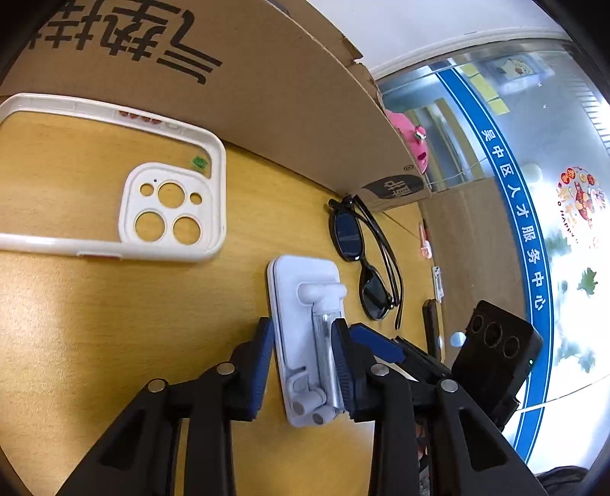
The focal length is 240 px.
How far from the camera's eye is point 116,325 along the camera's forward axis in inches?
2.68

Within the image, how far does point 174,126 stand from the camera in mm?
95

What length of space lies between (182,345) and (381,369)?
8.3 cm

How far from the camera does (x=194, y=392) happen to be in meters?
0.062

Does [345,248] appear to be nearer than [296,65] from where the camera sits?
No

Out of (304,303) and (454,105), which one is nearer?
(304,303)

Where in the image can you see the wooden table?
(95, 324)

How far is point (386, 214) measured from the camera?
37.0 cm

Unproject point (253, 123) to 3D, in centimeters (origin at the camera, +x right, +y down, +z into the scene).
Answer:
(-2.7, -7.9, 11.3)

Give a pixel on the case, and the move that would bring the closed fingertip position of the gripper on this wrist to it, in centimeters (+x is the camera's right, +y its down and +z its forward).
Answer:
(168, 205), offset (-6.3, -6.2, -3.4)

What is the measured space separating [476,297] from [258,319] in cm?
82.3

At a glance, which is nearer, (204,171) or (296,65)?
(296,65)

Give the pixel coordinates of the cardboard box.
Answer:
(267, 95)

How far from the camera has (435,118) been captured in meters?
0.721

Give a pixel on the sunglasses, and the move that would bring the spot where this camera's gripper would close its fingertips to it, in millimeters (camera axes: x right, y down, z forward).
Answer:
[366,265], offset (67, -32, 106)

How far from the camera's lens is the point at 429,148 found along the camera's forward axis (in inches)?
29.75

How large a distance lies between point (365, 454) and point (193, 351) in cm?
21.4

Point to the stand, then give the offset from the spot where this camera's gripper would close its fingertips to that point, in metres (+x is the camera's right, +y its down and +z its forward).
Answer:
(305, 336), offset (0.003, 0.007, 0.001)

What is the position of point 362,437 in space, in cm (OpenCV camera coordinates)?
(6.1, 17.3, 18.0)

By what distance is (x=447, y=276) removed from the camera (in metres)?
0.717

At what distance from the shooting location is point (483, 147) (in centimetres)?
59.6

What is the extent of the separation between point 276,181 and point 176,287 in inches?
4.16
